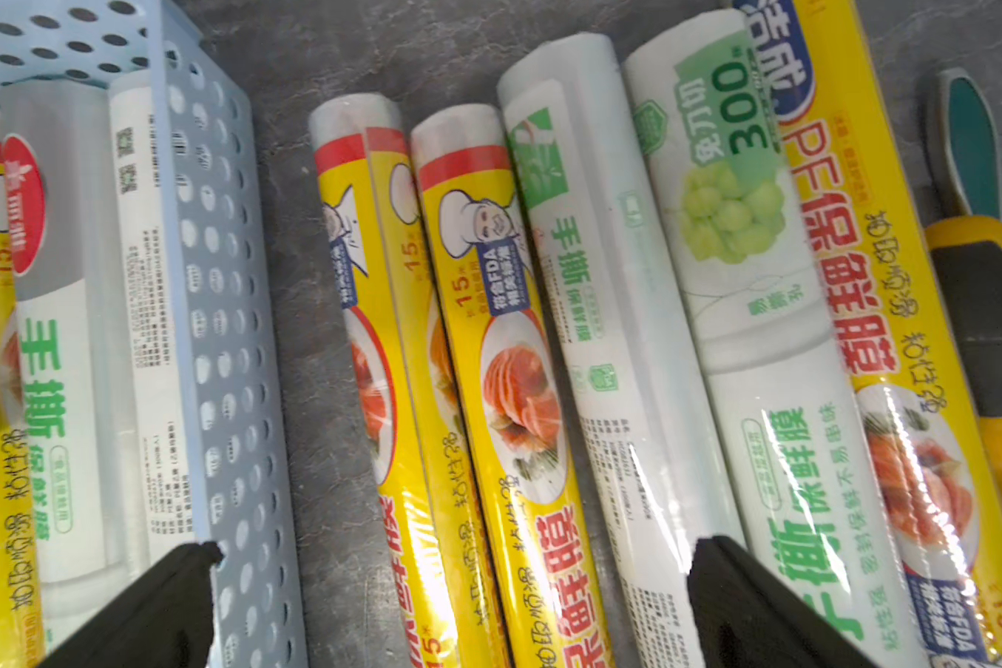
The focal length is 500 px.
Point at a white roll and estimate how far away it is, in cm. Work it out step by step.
Pixel: (603, 261)
Endpoints: (579, 412), (701, 380)
Apparent size = √((701 − 579)² + (412 − 380)²) = 126 px
True size ≈ 4.6 cm
Depth = focal length × true size / apparent size = 500 × 4.6 / 126 = 18.3 cm
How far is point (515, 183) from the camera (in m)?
0.208
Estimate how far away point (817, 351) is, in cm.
17.8
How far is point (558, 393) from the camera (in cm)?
21.5
